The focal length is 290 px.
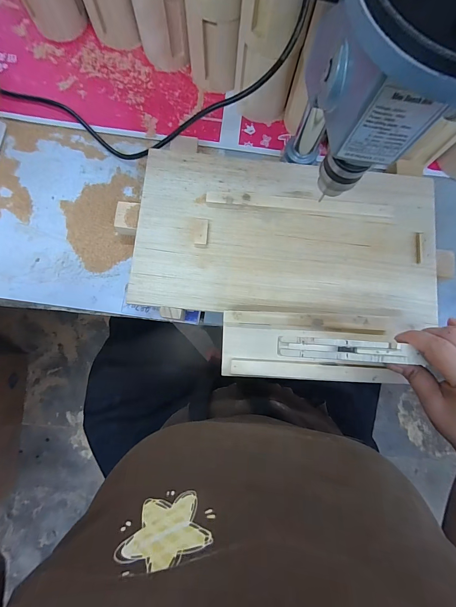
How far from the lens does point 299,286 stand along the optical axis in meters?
0.362

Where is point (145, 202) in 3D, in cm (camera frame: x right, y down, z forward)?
(-10.7, -13.0, 37.4)

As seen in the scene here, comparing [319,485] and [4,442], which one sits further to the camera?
[4,442]

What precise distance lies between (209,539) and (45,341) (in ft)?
3.571

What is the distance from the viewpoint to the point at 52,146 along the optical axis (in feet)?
1.366

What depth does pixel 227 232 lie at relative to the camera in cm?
37.2

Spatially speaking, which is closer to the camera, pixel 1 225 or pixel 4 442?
pixel 1 225

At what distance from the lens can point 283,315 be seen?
1.087 ft

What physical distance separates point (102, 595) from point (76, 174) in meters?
0.447

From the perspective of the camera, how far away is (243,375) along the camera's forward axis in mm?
330

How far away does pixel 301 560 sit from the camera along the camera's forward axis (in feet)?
0.447

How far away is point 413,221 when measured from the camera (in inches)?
14.94

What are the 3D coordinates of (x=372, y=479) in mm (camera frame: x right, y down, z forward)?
(103, 126, 207)

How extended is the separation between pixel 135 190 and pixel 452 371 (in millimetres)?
417

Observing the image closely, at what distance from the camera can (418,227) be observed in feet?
1.239

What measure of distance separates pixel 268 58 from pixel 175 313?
1.053ft

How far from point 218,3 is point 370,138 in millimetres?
305

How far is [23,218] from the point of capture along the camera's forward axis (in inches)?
15.52

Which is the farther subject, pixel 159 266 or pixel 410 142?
pixel 159 266

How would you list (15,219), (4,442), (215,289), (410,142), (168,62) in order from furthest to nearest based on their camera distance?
1. (4,442)
2. (168,62)
3. (15,219)
4. (215,289)
5. (410,142)

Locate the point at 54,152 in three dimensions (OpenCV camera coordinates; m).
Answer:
(-0.249, -0.217, 0.415)

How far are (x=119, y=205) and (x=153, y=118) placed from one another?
0.515 feet

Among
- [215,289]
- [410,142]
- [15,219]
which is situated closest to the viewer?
[410,142]
